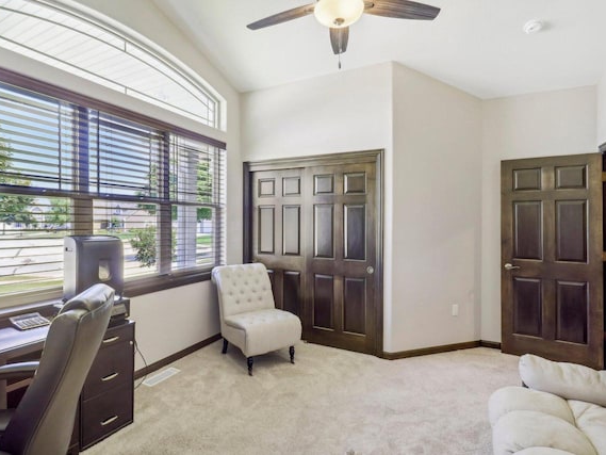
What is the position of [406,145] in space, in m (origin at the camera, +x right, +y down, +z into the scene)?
(1.05, -0.84, 3.41)

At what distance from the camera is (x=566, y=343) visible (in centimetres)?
339

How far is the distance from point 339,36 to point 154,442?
2.85m

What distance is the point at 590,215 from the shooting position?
3.31 m

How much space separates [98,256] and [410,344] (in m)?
2.96

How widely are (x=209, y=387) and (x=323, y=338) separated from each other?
55.8 inches

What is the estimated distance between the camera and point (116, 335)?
2.16 m

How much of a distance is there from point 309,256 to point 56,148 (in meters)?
2.53

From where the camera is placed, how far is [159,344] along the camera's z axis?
10.1ft

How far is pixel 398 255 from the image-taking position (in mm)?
3408

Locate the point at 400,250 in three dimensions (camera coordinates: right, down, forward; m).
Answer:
(1.00, 0.24, 3.41)

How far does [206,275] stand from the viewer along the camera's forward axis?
3658mm

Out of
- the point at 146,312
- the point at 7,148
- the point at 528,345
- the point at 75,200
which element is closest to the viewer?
the point at 7,148

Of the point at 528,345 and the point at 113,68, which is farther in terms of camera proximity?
the point at 528,345

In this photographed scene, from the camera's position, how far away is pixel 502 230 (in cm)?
365

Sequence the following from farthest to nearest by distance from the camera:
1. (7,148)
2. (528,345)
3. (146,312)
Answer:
(528,345) → (146,312) → (7,148)

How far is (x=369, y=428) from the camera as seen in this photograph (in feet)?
7.34

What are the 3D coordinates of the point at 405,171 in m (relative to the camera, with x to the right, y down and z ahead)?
(1.04, -0.58, 3.41)

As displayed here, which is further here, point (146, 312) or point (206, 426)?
point (146, 312)

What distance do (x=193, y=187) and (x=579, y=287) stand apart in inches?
160

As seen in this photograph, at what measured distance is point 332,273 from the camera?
146 inches

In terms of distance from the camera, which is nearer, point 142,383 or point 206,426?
point 206,426

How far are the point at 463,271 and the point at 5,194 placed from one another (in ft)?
13.4
